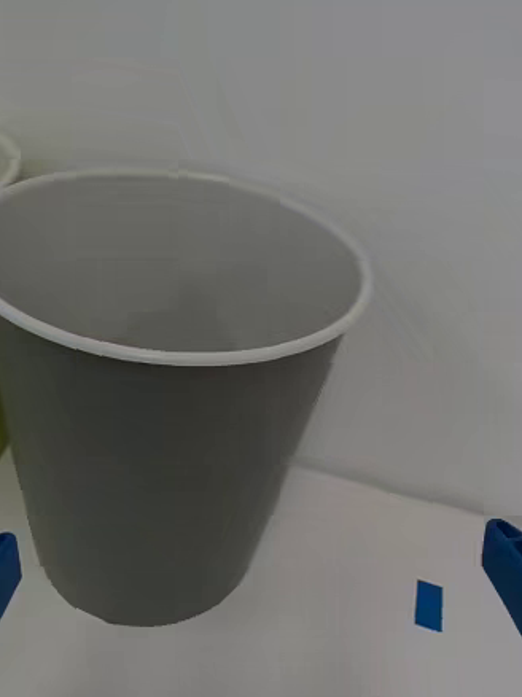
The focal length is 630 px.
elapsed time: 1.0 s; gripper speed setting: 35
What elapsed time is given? 1.0 s
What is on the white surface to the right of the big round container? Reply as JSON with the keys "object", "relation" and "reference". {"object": "small blue rectangle", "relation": "on", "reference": "white surface"}
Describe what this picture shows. A large gray, cup-shaped container with a white rim stands on a white surface against a pale wall, with part of another container at the left edge, a small blue rectangle on the surface, and blue gripper tips at both sides.
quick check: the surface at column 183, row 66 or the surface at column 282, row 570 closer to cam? the surface at column 183, row 66
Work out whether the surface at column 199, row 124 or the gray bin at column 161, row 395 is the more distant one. the surface at column 199, row 124
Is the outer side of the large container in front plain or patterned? Plain, with no pattern
